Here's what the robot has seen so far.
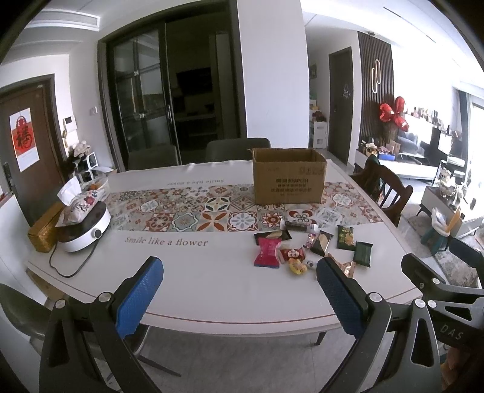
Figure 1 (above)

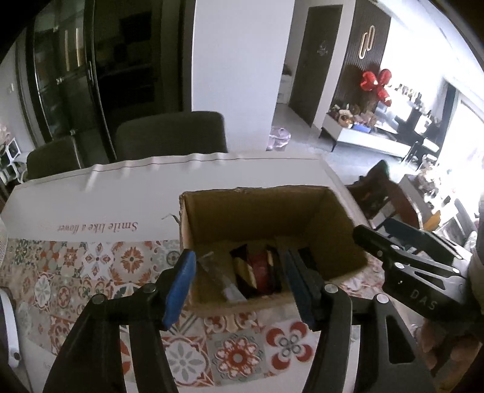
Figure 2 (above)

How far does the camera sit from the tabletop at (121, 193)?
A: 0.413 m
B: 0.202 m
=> A: 0.413 m
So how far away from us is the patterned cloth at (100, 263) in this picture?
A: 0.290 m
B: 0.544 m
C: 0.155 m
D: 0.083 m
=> A: 0.290 m
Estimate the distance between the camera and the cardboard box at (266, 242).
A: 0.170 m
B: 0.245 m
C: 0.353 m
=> C: 0.353 m
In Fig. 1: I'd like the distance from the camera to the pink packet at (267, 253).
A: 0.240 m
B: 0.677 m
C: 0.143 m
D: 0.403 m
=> D: 0.403 m
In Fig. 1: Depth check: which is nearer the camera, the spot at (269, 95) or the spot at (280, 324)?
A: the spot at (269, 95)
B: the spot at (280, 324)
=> B: the spot at (280, 324)
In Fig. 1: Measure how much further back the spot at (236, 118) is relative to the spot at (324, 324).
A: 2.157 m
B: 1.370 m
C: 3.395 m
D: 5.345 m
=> B: 1.370 m
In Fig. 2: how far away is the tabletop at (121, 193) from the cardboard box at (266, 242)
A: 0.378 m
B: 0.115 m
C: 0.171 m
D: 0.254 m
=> A: 0.378 m
